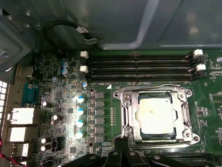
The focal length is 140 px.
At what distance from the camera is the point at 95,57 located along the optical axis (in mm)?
187

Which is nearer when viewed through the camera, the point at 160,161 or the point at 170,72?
the point at 160,161

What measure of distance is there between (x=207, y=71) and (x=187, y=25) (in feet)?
0.254

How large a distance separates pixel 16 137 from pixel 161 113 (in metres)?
0.160

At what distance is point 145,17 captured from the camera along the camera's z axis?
0.139 metres

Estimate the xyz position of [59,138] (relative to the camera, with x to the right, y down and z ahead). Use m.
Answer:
(-0.061, 0.063, 0.165)

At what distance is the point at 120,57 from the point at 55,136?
130mm

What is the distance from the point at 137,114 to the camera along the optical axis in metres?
0.165

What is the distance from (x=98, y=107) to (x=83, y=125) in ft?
0.090

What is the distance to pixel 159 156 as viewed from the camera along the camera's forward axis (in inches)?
4.21

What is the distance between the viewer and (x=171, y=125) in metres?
0.161

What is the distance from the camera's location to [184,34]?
0.531 ft

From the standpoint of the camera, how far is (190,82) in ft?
0.598

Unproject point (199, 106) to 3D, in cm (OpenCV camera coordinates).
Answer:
(11.4, 2.7, 17.4)

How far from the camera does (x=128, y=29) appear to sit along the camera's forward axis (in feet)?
0.516

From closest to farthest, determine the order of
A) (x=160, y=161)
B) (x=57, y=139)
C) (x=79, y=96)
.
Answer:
(x=160, y=161) < (x=57, y=139) < (x=79, y=96)

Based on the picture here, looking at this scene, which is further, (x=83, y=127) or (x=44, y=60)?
(x=44, y=60)
